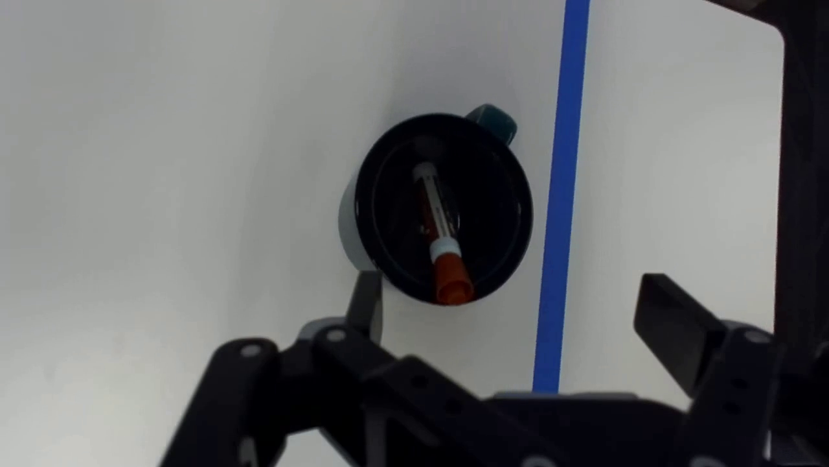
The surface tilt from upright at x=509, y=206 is 5 degrees.
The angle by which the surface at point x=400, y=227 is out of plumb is 87 degrees.
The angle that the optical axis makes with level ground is 72 degrees.
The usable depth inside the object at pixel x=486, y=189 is 8 cm.
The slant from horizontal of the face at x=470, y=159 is 82 degrees.
